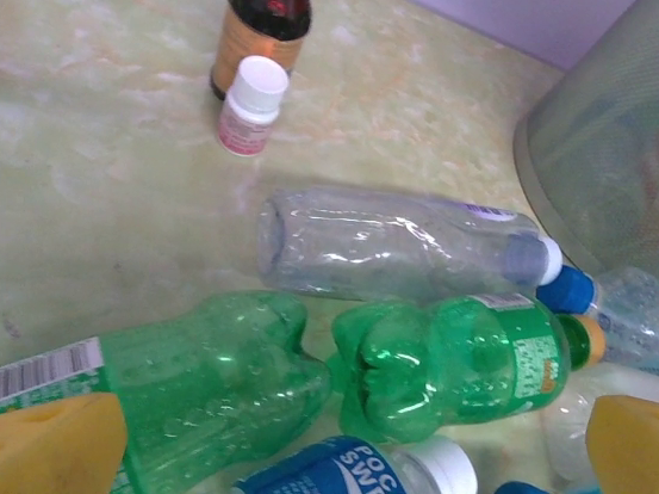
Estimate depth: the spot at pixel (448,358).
7.6in
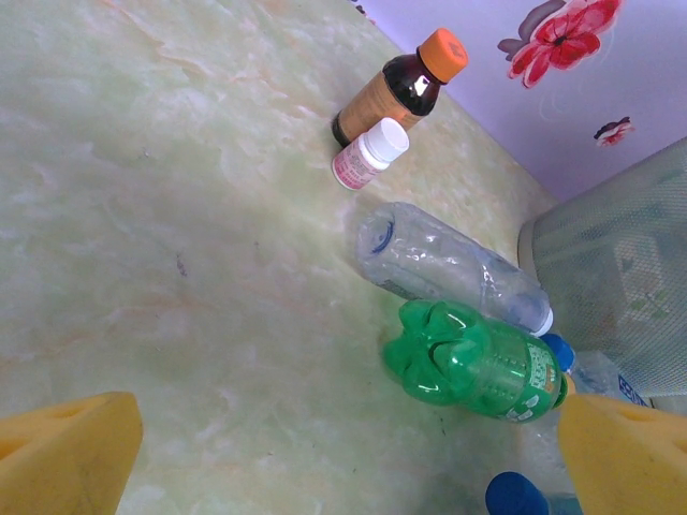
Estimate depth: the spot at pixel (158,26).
9.7in
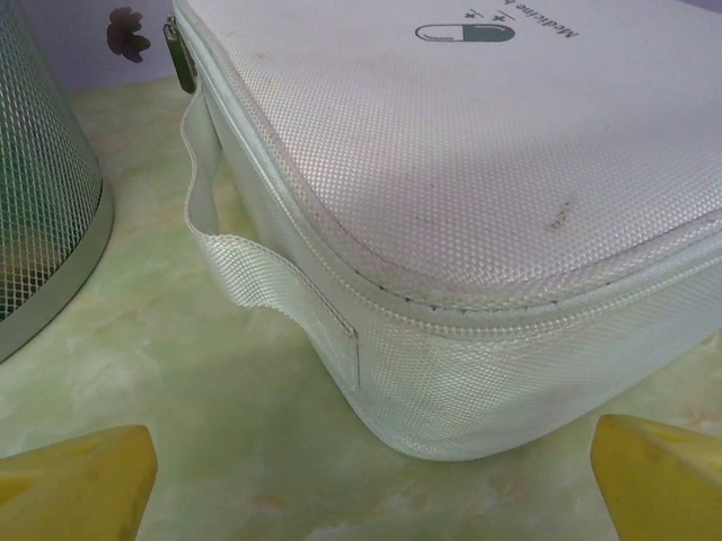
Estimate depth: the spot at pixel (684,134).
4.5in
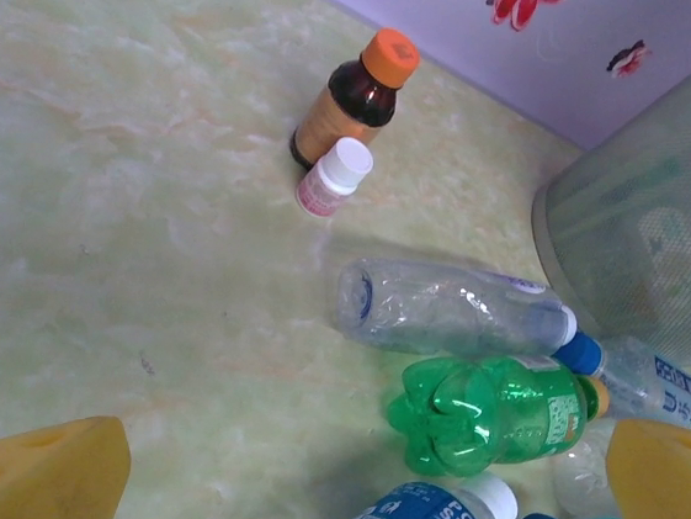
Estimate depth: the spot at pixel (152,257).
9.6in
